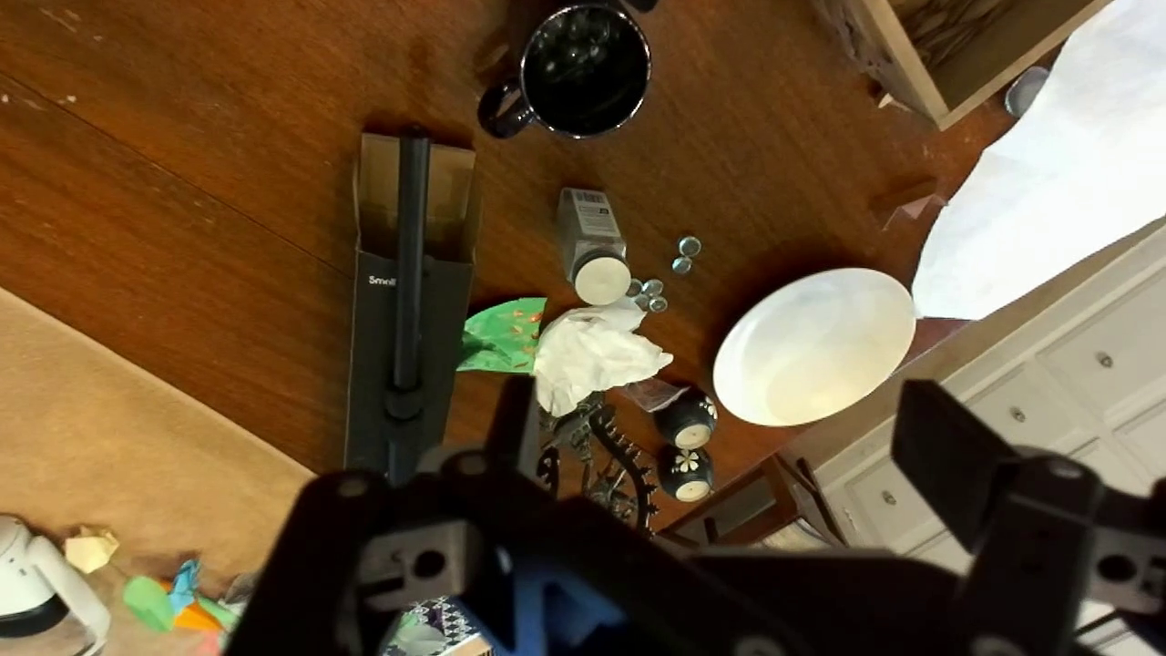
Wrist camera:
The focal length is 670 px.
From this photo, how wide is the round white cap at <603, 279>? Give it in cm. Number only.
4.1
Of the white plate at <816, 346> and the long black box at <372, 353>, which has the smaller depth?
long black box
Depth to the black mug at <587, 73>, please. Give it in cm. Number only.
48.1
